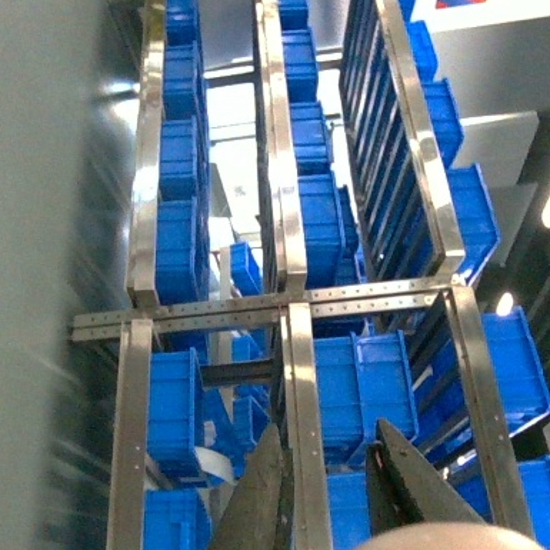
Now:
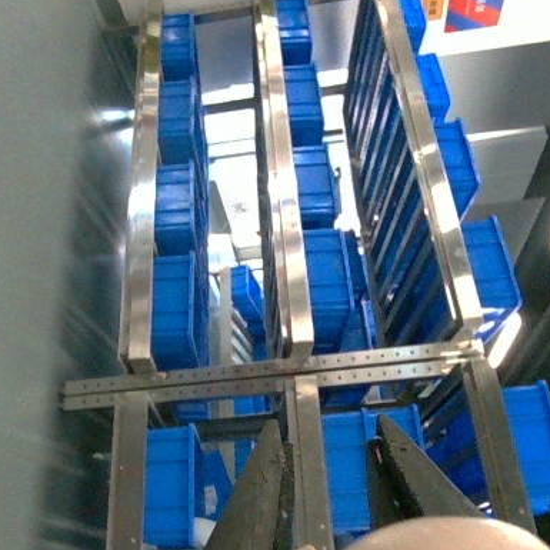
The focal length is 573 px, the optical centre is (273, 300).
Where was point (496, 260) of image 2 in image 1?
[478, 201]
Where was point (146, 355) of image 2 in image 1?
[150, 286]
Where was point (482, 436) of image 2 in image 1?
[462, 355]
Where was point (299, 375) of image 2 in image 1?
[293, 303]
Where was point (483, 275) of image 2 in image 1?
[465, 214]
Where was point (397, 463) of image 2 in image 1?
on the gripper
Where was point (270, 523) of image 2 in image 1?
on the gripper
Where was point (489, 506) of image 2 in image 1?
[468, 420]
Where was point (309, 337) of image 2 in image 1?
[303, 271]
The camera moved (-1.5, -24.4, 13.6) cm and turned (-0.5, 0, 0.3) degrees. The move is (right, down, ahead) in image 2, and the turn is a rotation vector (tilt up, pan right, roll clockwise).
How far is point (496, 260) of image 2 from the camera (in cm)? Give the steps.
Same point in image 1: (478, 201)
Lens distortion: small
Without the rotation = (478, 201) rotated by (0.5, 0, -0.3) degrees = (478, 195)
Shift in y = 195 - 260 = -65 px
Pixels from centre = 195 - 300 = -105 px
Depth = (focal length · move down - pixels from centre · move ahead) / shift = (573 · (-24.4) - (-105) · 13.6) / (-65) = (-13981.2 - (-1428)) / (-65) = -12553.2 / (-65) = 193.1 cm
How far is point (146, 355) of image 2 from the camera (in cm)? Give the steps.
Same point in image 1: (150, 286)
Lens distortion: small
Without the rotation = (150, 286) rotated by (0.5, 0, -0.3) degrees = (150, 282)
Shift in y = 282 - 355 = -73 px
Pixels from centre = 282 - 300 = -18 px
Depth = (focal length · move down - pixels from centre · move ahead) / shift = (573 · (-24.4) - (-18) · 13.6) / (-73) = (-13981.2 - (-244.8)) / (-73) = -13736.4 / (-73) = 188.2 cm
